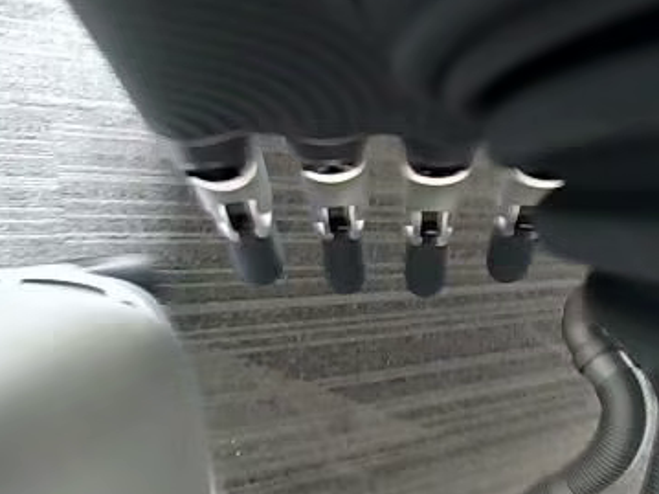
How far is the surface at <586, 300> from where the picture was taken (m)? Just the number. 0.081
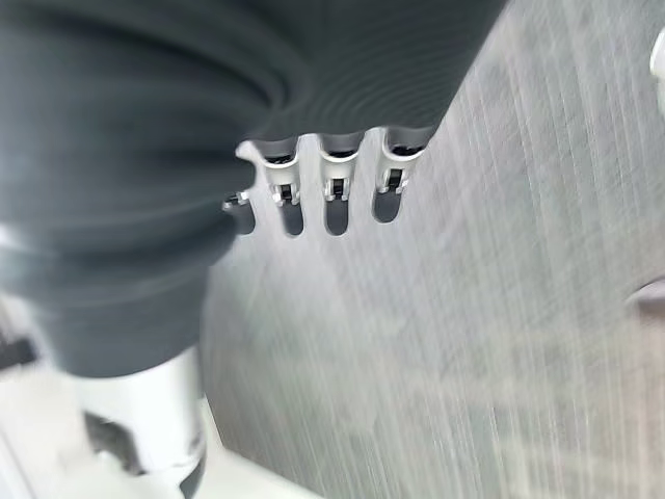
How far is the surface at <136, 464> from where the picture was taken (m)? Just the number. 0.062
